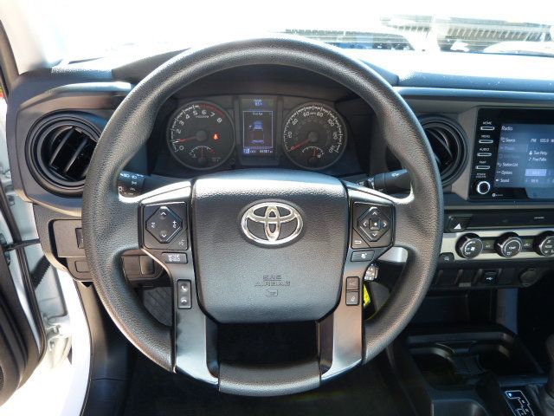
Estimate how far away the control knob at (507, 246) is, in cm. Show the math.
Opposite edges: (495, 245), (522, 245)
Physical span ≈ 3.9 cm
Span in pixels = 522 − 495 = 27 px
Focal length ≈ 400 px
Distance from the camera = focal length × physical span ÷ span in pixels = 400 × 3.9 ÷ 27 = 57.8 cm
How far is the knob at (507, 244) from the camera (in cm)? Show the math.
Opposite edges: (496, 245), (522, 245)
Physical span ≈ 3.8 cm
Span in pixels = 522 − 496 = 26 px
Distance from the camera = focal length × physical span ÷ span in pixels = 400 × 3.8 ÷ 26 = 58.5 cm
